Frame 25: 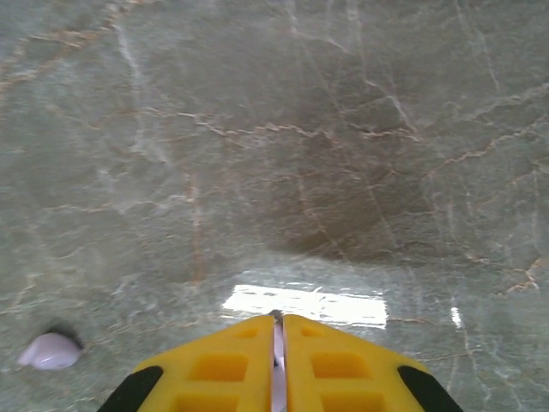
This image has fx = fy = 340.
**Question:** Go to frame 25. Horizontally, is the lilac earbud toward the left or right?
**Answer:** left

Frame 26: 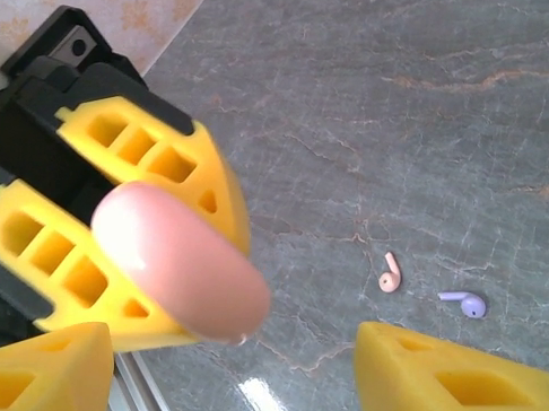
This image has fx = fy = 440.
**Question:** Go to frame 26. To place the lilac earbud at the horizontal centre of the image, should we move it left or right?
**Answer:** left

